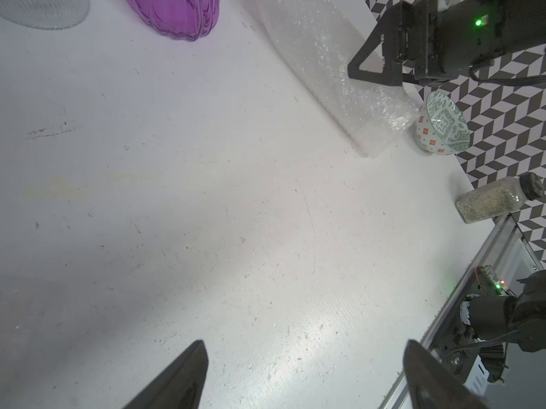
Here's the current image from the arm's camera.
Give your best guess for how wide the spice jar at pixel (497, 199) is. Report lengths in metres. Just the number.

0.057

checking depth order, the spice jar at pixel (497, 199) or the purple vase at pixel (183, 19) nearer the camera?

purple vase

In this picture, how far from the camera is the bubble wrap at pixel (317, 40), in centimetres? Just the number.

33.4

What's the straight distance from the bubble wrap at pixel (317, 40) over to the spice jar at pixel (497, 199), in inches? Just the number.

15.7

